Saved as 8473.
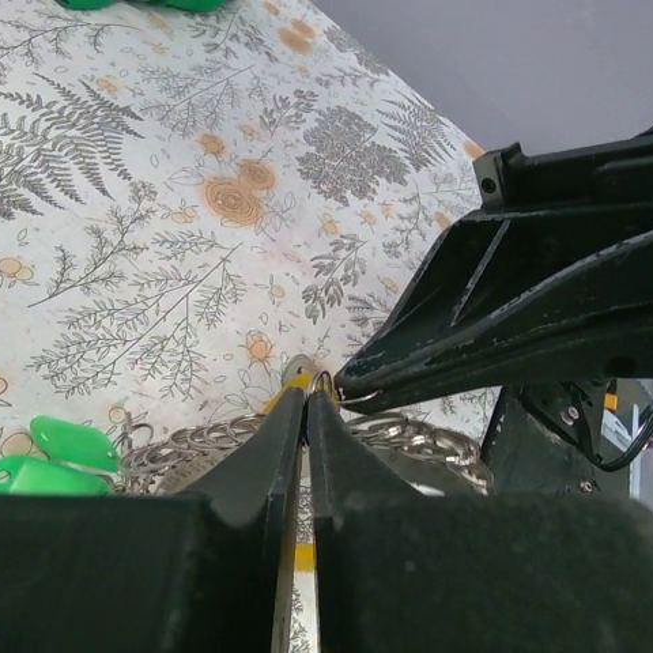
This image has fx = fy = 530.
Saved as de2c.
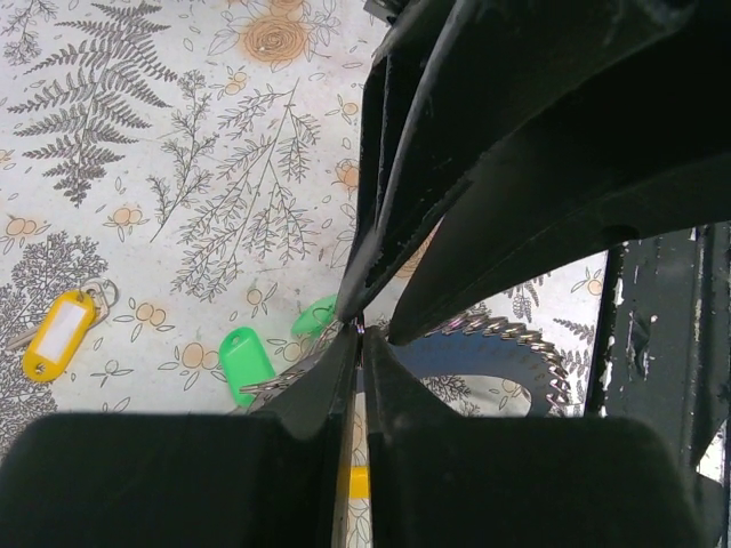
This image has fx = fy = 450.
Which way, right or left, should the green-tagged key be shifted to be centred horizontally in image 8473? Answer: right
